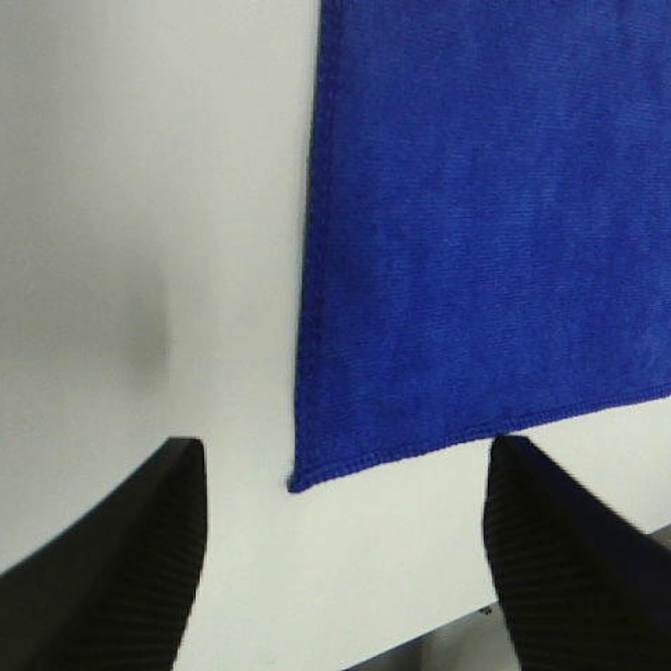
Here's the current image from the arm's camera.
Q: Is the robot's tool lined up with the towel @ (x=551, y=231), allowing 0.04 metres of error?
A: No
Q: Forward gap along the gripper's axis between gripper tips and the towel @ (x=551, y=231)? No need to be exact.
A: Approx. 4 inches
